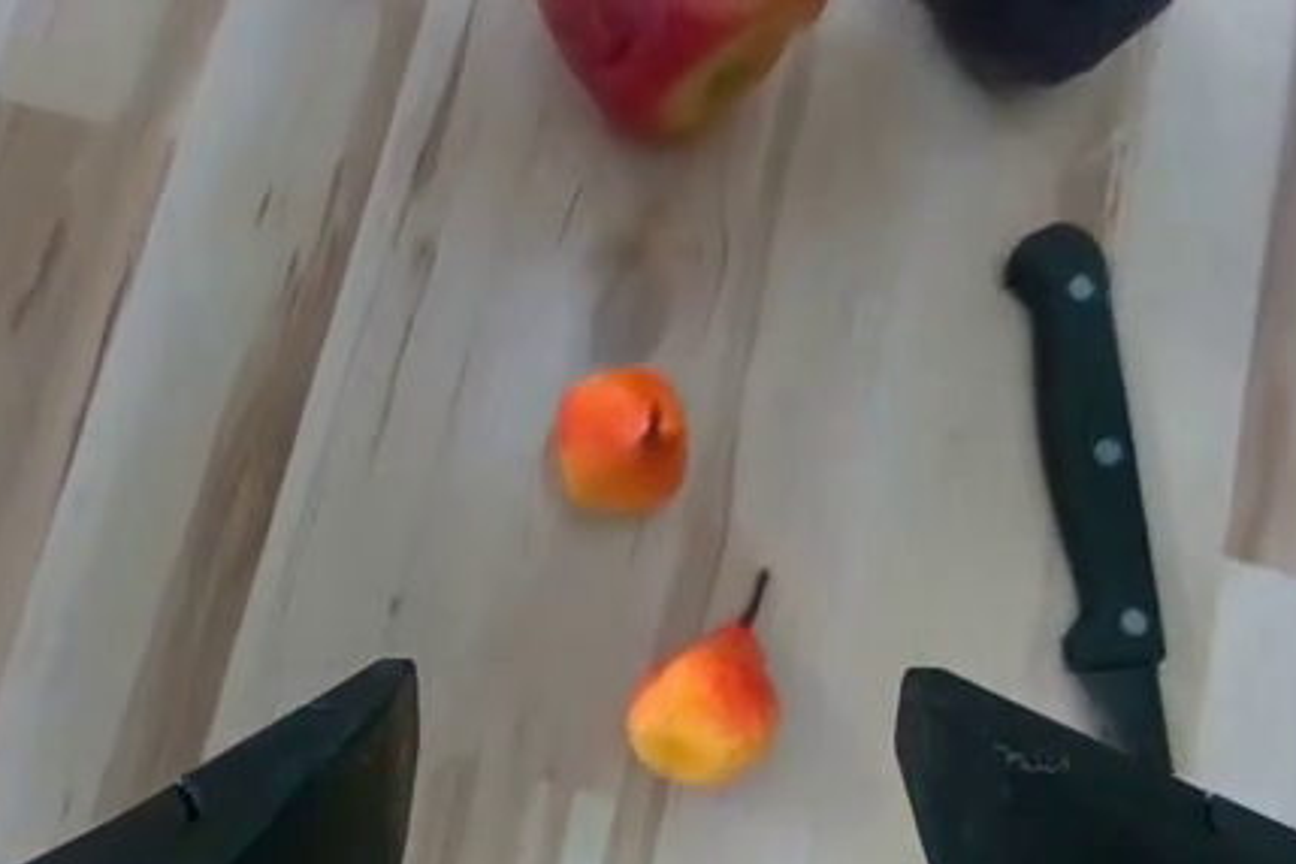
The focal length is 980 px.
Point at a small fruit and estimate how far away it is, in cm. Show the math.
Location: (699, 705)
Edge pixels: (686, 647), (772, 741)
Span in pixels = sqrt((772 - 686)^2 + (741 - 647)^2) = 127 px
Actual span ≈ 2.5 cm
Distance = focal length * actual span / span in pixels = 980 * 2.5 / 127 = 19.3 cm
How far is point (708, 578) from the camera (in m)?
0.223
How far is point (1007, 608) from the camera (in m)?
0.230
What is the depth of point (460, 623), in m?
0.215
